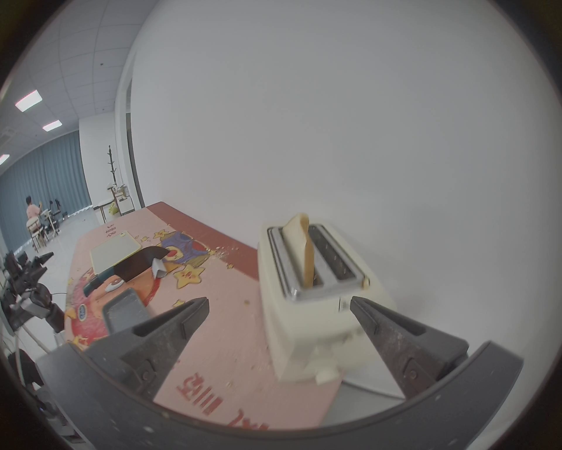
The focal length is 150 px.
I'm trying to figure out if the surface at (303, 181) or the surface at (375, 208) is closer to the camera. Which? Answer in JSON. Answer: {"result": "surface at (375, 208)"}
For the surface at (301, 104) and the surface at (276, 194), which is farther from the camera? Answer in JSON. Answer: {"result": "surface at (276, 194)"}
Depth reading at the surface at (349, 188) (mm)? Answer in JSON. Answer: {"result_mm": 240}
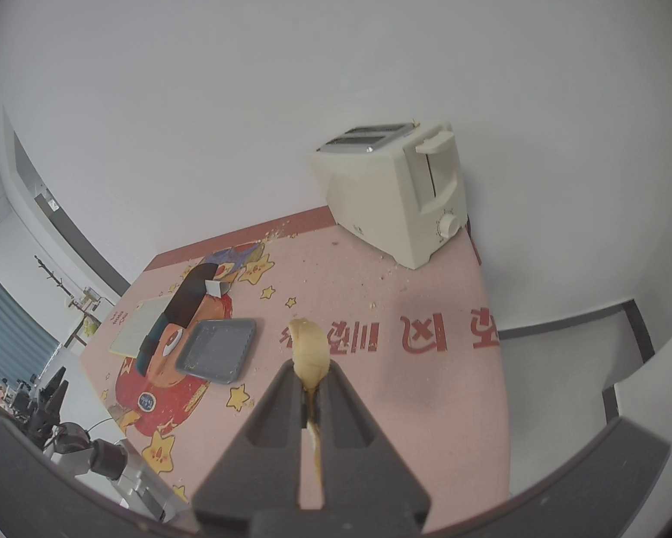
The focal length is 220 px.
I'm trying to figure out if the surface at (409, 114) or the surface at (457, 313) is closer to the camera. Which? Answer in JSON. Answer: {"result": "surface at (457, 313)"}
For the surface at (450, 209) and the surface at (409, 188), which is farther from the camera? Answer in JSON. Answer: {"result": "surface at (450, 209)"}
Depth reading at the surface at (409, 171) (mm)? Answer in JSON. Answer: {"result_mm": 216}
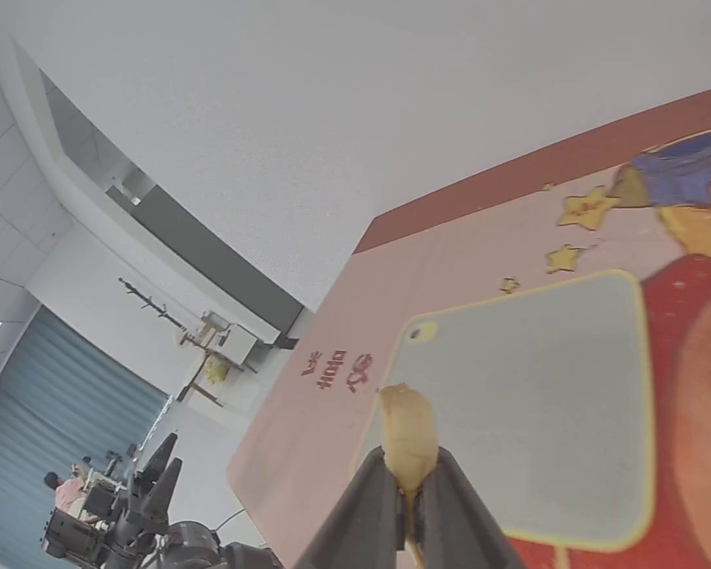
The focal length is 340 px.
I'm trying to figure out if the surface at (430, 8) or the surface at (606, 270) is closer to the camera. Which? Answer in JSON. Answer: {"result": "surface at (606, 270)"}
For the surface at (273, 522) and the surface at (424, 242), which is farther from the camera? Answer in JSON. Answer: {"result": "surface at (424, 242)"}
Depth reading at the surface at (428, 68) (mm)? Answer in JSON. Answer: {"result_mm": 404}
